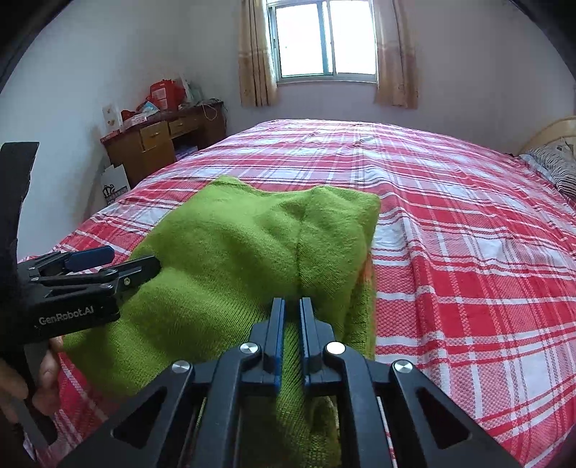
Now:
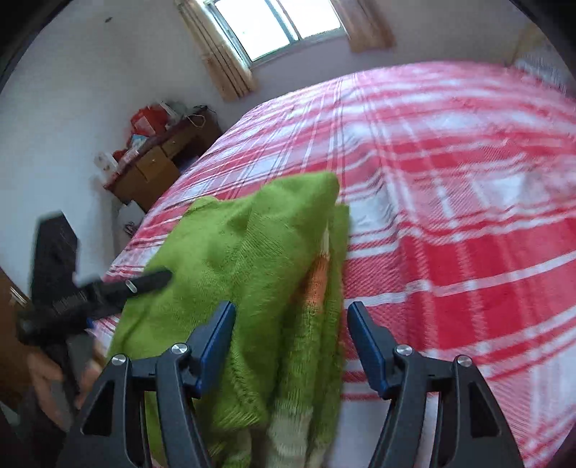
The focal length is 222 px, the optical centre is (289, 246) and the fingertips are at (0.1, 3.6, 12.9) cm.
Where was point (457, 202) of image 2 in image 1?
[451, 246]
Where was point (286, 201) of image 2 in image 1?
[345, 204]
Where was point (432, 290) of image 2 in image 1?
[435, 295]
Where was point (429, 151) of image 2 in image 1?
[434, 206]
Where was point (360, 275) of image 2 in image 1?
[379, 277]
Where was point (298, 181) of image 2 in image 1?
[351, 193]
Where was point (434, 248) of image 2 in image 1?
[434, 270]
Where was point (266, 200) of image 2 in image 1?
[325, 196]
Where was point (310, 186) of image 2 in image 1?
[365, 199]
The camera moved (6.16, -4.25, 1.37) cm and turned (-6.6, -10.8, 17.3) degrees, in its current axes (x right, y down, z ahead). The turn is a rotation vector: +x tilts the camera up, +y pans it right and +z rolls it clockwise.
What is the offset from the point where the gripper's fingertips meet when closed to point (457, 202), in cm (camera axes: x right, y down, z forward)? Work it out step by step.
Same point in image 1: (451, 246)
Lens distortion: too large to triangulate
Depth by eye ≈ 14.3 cm
Right of the camera ≈ 14.0 cm
Down from the camera ≈ -3.7 cm
From the fingertips = (right, down, depth) - fingertips = (14.0, -3.7, 14.3) - (0.1, 3.6, 12.9) = (13.9, -7.3, 1.4) cm
Between the fingers? no
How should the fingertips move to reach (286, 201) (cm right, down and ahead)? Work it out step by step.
Same point in image 1: (345, 204)
Lens distortion: small
With the camera's turn undone = (345, 204) rotated by (6.6, 10.8, -17.3) degrees = (373, 150)
Shift in x = 373 - 286 = 87 px
Pixels from centre = 373 - 289 = 84 px
Depth = (focal length · move right - pixels from centre · move ahead) / shift = (222 · 6.16 - 84 · 1.37) / 87 = (1367.52 - 115.08) / 87 = 1252.44 / 87 = 14.4 cm
Right of the camera = (x - centre x) · depth / focal length = (286 - 289) · 14.4 / 222 = -0.2 cm
Down from the camera = (y - centre y) · depth / focal length = (201 - 246) · 14.4 / 222 = -2.9 cm
From the fingertips = (right, down, depth) - fingertips = (-0.2, -2.9, 14.4) - (0.1, 3.6, 12.9) = (-0.3, -6.5, 1.5) cm
Between the fingers? no
